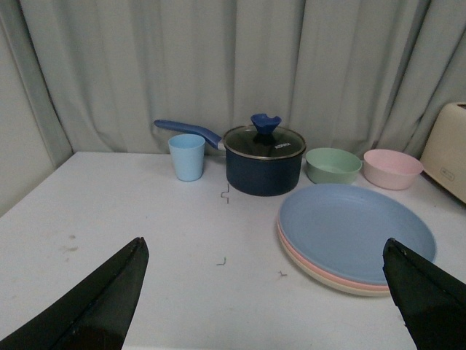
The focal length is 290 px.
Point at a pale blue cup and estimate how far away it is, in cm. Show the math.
Location: (186, 146)
Endpoints: (186, 134), (186, 181)
Size in the image = 181 - 134 = 47 px
Real size ≈ 10.1 cm
Distance = focal length * real size / size in the image = 290 * 10.1 / 47 = 62.3 cm
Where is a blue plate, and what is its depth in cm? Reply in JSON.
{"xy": [338, 225], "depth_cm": 49.0}
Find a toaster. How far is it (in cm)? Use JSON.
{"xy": [444, 154], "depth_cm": 60.2}
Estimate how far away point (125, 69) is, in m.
0.588
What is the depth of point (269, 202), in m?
0.562
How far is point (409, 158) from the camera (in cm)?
65.3
